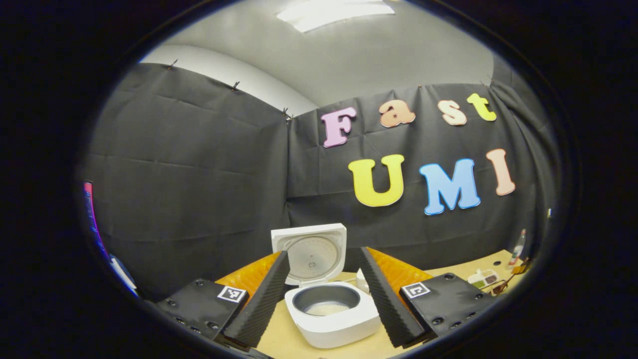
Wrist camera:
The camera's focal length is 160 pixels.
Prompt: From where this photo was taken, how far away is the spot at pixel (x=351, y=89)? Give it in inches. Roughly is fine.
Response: 100

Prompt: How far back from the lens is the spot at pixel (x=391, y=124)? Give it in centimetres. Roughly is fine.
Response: 91

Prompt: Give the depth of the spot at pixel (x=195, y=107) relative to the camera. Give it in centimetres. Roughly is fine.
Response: 64

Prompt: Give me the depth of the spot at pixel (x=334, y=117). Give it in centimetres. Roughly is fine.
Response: 117

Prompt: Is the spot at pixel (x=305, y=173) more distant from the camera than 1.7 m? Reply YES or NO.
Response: NO

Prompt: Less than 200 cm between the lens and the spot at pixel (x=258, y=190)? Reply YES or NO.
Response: YES

